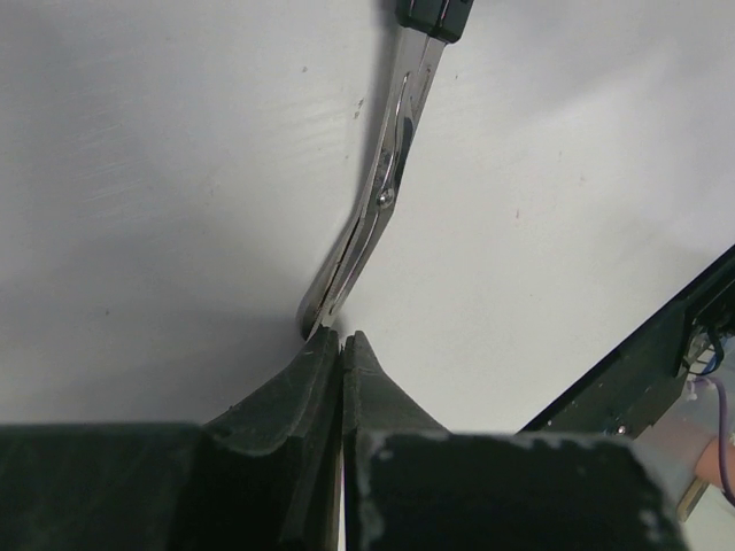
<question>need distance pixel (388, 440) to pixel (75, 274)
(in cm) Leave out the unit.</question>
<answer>9.3</answer>
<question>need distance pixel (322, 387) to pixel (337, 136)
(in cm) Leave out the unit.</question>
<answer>6.6</answer>
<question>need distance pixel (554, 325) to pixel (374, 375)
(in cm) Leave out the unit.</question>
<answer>17.5</answer>
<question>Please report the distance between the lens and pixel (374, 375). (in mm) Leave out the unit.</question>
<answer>102</answer>
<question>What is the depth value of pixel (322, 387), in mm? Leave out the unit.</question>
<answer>97</answer>
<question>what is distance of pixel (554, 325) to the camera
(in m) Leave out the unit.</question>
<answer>0.251</answer>
